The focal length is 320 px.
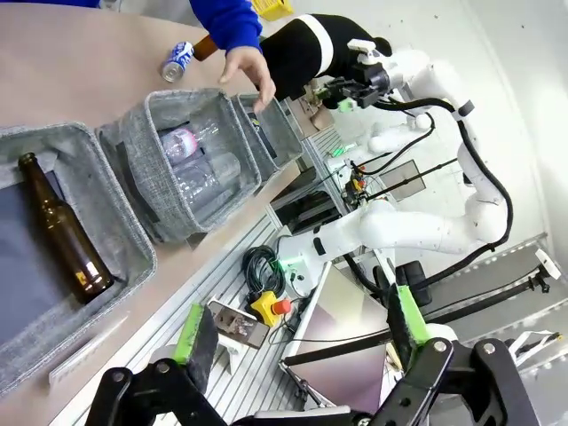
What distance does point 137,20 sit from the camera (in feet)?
2.022

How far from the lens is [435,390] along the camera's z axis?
7.4 cm

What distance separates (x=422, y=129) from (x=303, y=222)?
3.964ft

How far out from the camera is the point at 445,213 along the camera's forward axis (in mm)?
3309

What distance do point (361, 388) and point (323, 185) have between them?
138.6 cm

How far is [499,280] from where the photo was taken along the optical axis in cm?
300.4

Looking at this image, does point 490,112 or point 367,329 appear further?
point 490,112

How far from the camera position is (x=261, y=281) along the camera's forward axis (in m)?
0.888

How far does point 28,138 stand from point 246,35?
426 millimetres

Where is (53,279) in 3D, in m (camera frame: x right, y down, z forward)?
(-0.276, 0.072, 0.308)

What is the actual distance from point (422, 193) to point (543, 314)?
6.101ft

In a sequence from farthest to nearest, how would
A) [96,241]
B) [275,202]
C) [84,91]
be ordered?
[275,202]
[84,91]
[96,241]

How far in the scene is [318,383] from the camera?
2.589 ft

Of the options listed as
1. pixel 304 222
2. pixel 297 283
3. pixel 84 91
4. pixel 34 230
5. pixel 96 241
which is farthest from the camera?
pixel 304 222

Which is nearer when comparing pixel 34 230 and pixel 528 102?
pixel 34 230

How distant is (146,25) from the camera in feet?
2.109

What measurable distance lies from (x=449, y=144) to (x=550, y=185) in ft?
4.001

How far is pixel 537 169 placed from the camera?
269.2cm

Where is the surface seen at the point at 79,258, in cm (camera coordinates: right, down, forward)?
(-23.0, 4.5, 30.6)

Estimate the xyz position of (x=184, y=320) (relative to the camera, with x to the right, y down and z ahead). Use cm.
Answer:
(-21.2, 21.5, 63.0)

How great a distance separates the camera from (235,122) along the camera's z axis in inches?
25.63

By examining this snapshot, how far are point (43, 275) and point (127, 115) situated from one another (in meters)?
0.245

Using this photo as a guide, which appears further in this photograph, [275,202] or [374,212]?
[275,202]
